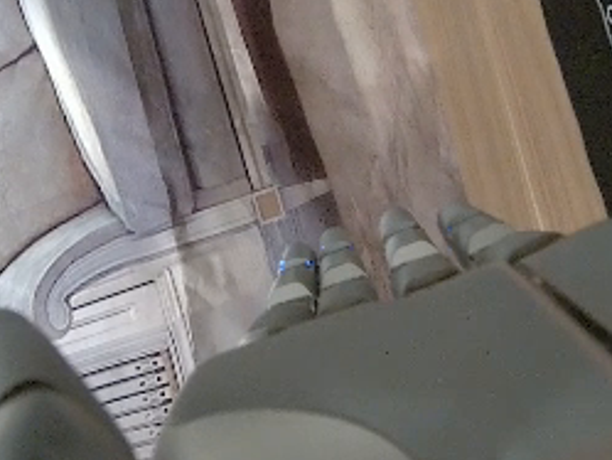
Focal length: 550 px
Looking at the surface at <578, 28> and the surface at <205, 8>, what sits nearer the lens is the surface at <578, 28>.
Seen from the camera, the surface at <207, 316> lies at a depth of 49.7 centimeters.
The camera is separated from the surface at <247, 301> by 49.8 centimeters.
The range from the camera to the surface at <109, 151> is 50.3 centimeters.
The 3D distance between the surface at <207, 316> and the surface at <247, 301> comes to 3.8 centimeters.
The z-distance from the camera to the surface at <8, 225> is 53.6 centimeters.
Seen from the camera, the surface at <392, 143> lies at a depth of 51.7 centimeters.
